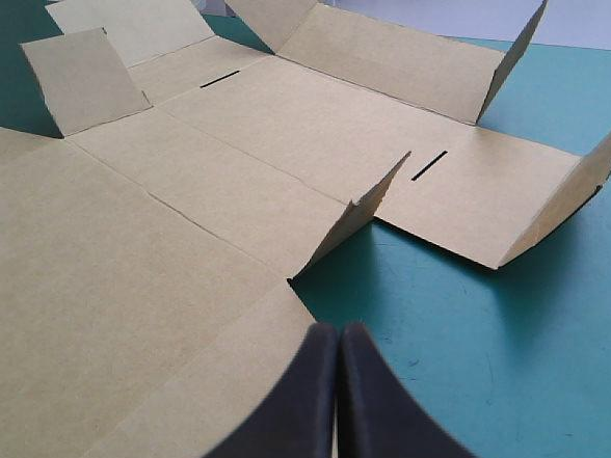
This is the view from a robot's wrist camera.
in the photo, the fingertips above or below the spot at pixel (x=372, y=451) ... above
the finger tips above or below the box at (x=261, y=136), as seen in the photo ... below
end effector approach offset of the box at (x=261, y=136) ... 39.4 cm
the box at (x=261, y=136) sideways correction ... left: 7.0 cm
